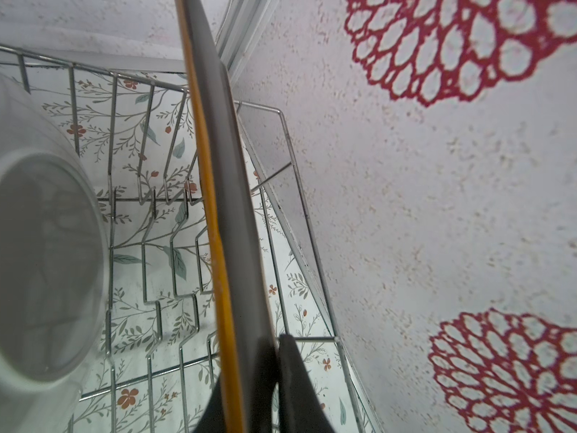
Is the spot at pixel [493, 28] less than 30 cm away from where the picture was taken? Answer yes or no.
yes
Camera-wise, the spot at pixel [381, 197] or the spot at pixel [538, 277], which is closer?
the spot at pixel [538, 277]
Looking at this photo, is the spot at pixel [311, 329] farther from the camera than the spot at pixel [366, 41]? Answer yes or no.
yes
